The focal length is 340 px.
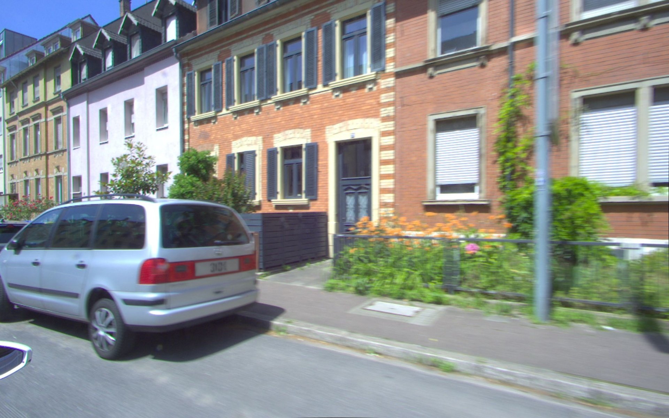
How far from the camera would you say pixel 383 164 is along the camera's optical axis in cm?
898

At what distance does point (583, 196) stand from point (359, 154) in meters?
6.25

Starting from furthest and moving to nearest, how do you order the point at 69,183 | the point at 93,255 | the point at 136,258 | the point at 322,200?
the point at 69,183 > the point at 322,200 > the point at 93,255 > the point at 136,258

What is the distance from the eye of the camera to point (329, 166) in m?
9.96

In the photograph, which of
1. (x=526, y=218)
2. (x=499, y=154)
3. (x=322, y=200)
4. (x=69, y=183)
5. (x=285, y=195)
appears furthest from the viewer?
(x=69, y=183)

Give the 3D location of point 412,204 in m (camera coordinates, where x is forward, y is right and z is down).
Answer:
(8.60, 1.94, -0.26)

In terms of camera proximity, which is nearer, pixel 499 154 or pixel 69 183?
pixel 499 154

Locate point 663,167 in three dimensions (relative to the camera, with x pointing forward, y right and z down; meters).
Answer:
(6.12, 5.88, -0.82)

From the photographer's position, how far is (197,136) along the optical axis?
1331cm

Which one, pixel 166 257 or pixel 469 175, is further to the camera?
pixel 469 175

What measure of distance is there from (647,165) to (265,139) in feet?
31.5

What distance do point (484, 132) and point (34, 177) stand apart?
2719 centimetres

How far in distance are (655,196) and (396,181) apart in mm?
4987

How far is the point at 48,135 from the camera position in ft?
69.4

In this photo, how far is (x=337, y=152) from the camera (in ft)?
32.6

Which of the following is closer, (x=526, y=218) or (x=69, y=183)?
(x=526, y=218)

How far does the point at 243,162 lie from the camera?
1222 cm

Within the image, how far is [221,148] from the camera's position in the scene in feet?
41.2

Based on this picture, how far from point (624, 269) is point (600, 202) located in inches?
61.5

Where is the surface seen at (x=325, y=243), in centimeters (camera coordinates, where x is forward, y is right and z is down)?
(979, -28, 77)

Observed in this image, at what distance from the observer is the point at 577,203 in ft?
21.6

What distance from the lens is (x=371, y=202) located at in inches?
370

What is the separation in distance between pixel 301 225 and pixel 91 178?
15208 mm
